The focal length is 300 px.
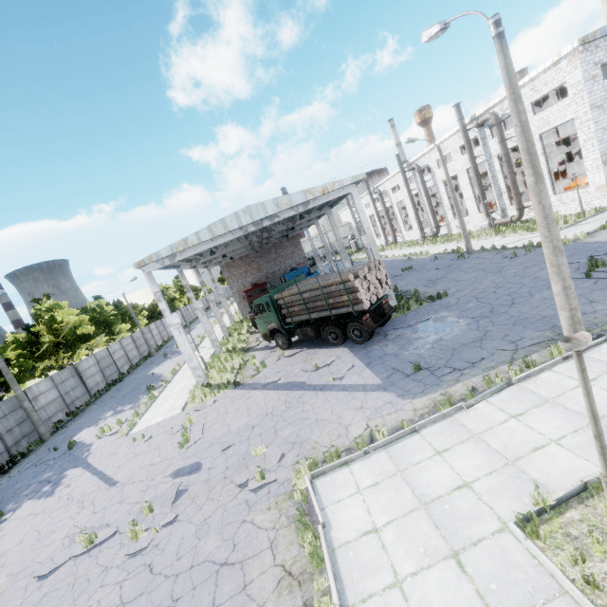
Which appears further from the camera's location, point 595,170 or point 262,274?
point 262,274

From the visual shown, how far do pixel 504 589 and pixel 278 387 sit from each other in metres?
10.7

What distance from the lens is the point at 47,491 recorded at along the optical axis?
43.1ft

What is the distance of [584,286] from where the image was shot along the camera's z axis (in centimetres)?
1195

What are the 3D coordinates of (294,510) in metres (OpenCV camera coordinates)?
(-0.21, 4.81, 7.05)

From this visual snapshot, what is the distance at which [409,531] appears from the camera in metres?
5.58

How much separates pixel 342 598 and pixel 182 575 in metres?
3.78

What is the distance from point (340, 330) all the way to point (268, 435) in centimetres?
697

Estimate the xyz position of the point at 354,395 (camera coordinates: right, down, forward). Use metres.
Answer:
(1.83, 3.30, 10.93)

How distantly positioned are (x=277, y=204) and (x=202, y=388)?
38.1 ft

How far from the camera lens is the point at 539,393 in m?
7.57

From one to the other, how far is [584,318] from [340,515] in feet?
32.5

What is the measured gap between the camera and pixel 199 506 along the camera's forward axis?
8.44 meters

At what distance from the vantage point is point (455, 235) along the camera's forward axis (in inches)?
1412

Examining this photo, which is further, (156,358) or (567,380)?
(156,358)

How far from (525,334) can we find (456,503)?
712 cm

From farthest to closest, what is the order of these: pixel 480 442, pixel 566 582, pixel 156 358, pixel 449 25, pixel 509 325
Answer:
pixel 156 358 > pixel 509 325 > pixel 449 25 > pixel 480 442 > pixel 566 582

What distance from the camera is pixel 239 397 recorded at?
14867mm

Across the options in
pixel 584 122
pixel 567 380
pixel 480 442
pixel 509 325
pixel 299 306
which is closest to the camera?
pixel 480 442

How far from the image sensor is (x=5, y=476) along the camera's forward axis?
678 inches

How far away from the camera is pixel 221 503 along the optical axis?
8.24 metres

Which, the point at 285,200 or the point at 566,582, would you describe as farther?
the point at 285,200

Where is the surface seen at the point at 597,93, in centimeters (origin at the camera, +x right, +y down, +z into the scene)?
(2013, -1441, 2081)
